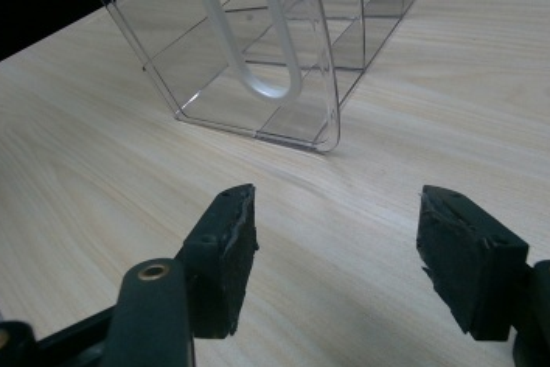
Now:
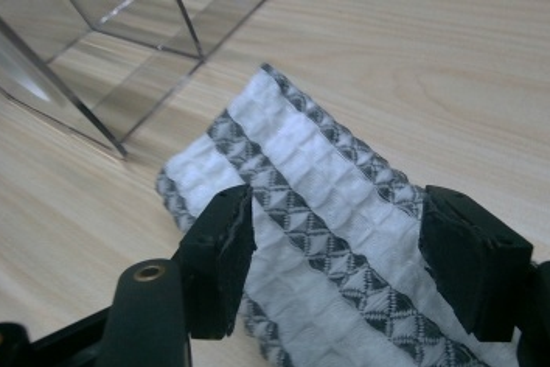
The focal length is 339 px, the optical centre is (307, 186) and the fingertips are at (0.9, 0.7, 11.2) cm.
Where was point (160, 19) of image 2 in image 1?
[297, 49]
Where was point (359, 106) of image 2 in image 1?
[516, 119]
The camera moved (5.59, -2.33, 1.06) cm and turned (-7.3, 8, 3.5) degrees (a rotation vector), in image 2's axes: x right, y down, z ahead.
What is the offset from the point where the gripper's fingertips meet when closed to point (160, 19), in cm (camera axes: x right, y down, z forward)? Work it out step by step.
Same point in image 1: (297, 49)
Lens distortion: small
With the camera's turn undone = (297, 49) rotated by (7.3, -8, -3.5) degrees = (236, -5)
Disparity in x = 236 - 160 = 76 px
Pixels from centre = 236 - 307 = -71 px
Depth = (focal length * move right - pixels from centre * move ahead) / disparity = (339 * 5.59 - (-71) * 1.06) / 76 = (1895.01 - (-75.26)) / 76 = 1970.27 / 76 = 25.9 cm
Right of the camera ~ -11.3 cm
Down from the camera ~ -12.9 cm
Offset = (right, down, depth) - fingertips = (-11.3, -12.9, 25.9) - (0.9, 0.7, 11.2) = (-12.2, -13.6, 14.7) cm
Between the fingers? no
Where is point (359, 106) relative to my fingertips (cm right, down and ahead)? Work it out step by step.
Same point in image 1: (516, 119)
Lens distortion: small
With the camera's turn undone = (516, 119) rotated by (7.3, -8, -3.5) degrees = (456, 68)
Disparity in x = 456 - 359 = 97 px
Pixels from centre = 456 - 307 = 149 px
Depth = (focal length * move right - pixels from centre * move ahead) / disparity = (339 * 5.59 - 149 * 1.06) / 97 = (1895.01 - 157.94) / 97 = 1737.07 / 97 = 17.9 cm
Right of the camera = (x - centre x) * depth / focal length = (359 - 307) * 17.9 / 339 = 2.7 cm
Down from the camera = (y - centre y) * depth / focal length = (106 - 186) * 17.9 / 339 = -4.2 cm
Offset = (right, down, depth) - fingertips = (2.7, -4.2, 17.9) - (0.9, 0.7, 11.2) = (1.8, -4.9, 6.7) cm
Between the fingers? no
